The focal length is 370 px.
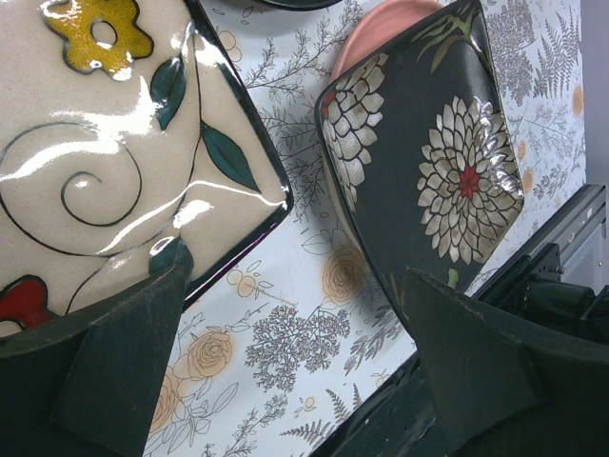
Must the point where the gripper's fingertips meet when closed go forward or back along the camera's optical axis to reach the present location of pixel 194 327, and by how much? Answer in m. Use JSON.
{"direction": "forward", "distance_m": 0.052}

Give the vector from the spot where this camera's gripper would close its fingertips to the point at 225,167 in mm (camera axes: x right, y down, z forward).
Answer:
(-31, -47, 17)

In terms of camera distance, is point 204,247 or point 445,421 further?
point 204,247

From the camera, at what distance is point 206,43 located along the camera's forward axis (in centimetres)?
15.4

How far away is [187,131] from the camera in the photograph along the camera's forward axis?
157 mm

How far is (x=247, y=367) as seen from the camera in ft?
0.736

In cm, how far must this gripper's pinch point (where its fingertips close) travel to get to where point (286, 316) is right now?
9.6

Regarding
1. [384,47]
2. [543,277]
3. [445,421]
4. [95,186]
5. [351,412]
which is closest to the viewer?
[445,421]

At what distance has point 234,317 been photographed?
0.215 meters

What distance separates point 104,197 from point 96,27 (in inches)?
2.45

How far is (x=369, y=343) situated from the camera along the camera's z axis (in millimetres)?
289

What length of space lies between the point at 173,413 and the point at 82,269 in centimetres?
10.4

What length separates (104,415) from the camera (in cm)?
8.9

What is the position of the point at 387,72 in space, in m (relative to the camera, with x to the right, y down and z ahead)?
(0.058, -0.102, 0.237)

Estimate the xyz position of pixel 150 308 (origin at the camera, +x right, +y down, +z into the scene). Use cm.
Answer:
(-4.6, 2.4, 11.6)

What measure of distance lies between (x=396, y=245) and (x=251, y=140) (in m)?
0.141

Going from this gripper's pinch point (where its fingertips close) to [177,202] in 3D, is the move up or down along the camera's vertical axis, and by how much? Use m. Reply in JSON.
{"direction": "up", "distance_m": 0.031}

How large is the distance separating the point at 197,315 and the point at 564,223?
0.531 m

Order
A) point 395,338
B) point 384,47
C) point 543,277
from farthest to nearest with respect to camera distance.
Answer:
point 543,277 → point 395,338 → point 384,47

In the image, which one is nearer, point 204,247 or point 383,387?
point 204,247

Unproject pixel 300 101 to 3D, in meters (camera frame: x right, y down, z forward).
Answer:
(0.002, -0.080, 0.228)

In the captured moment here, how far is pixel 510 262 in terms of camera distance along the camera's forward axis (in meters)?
0.422

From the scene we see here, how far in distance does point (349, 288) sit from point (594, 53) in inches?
20.91

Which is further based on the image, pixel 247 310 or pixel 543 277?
pixel 543 277

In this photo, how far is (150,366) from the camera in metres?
0.116

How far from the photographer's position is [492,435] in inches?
3.25

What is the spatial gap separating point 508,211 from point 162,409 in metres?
0.318
